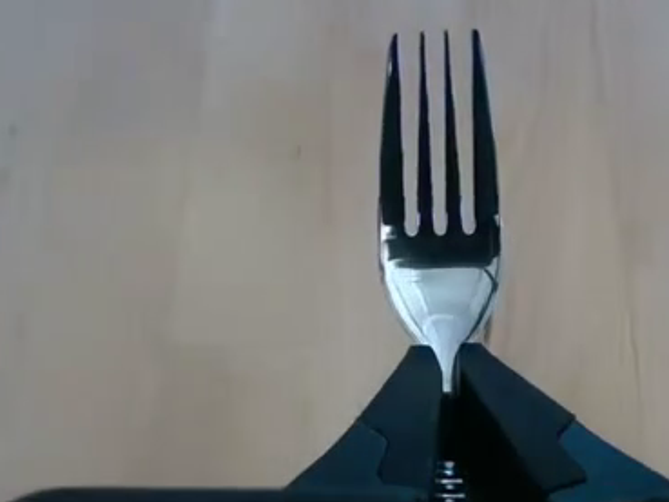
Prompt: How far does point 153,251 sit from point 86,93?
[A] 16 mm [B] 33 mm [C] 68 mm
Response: [C] 68 mm

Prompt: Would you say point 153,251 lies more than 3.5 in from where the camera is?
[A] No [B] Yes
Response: [B] Yes

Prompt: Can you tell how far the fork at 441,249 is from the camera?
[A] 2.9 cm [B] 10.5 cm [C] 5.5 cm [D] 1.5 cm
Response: [B] 10.5 cm

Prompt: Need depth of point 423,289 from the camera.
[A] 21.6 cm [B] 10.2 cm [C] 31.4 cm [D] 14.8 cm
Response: [B] 10.2 cm

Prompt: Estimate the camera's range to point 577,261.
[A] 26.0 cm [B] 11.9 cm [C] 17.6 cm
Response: [C] 17.6 cm

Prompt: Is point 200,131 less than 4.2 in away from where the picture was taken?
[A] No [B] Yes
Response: [A] No

